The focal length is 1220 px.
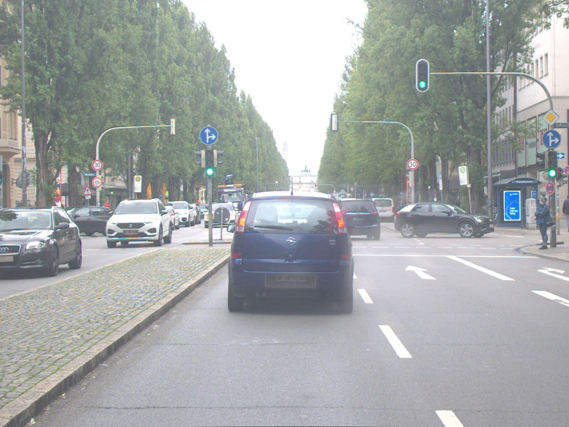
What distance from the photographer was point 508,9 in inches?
2868

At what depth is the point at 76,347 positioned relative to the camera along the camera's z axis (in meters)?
11.1

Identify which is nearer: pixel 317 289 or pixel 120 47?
pixel 317 289

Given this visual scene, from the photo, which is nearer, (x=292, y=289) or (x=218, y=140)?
(x=292, y=289)

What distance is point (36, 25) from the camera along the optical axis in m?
73.6

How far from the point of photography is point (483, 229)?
50.7m

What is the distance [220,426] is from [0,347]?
12.8 feet

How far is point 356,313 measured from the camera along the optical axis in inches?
618

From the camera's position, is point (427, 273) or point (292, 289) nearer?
point (292, 289)

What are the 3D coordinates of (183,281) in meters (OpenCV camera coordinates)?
(-1.65, 1.09, 19.79)

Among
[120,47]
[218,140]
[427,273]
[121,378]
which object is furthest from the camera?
[120,47]

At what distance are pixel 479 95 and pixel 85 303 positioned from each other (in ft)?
198

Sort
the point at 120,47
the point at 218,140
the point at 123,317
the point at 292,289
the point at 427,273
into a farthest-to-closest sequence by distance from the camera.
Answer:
the point at 120,47, the point at 218,140, the point at 427,273, the point at 292,289, the point at 123,317

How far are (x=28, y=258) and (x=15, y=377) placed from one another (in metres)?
15.3

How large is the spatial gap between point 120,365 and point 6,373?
147 centimetres

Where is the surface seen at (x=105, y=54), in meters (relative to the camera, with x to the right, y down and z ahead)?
(-11.27, -9.91, 76.72)

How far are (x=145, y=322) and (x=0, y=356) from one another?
10.4ft

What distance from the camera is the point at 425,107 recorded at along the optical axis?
78.1 meters

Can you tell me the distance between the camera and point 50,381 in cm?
914

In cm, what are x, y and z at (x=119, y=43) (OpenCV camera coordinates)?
(-1037, -1060, 7646)

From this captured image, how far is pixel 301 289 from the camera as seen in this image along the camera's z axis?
1532cm

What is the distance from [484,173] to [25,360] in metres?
64.9

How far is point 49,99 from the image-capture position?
73226 millimetres
